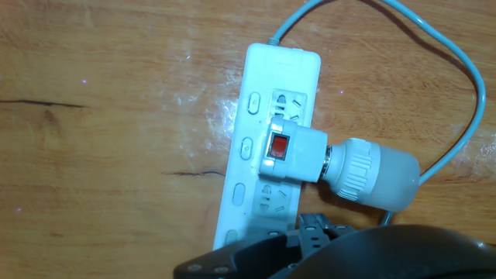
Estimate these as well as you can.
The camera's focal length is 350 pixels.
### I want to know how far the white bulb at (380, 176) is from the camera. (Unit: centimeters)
The white bulb at (380, 176) has a depth from the camera of 25.4 cm.

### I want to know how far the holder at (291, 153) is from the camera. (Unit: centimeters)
The holder at (291, 153) has a depth from the camera of 25.5 cm.

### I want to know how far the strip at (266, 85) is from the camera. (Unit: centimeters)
The strip at (266, 85) has a depth from the camera of 32.2 cm.

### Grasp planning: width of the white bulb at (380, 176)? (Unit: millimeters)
The white bulb at (380, 176) is approximately 45 mm in width.

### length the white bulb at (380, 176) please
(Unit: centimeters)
Based on the photo, the length of the white bulb at (380, 176) is estimated at 6.9 cm.

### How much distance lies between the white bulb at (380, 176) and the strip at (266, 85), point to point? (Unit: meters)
The actual distance between the white bulb at (380, 176) and the strip at (266, 85) is close to 0.130 m.

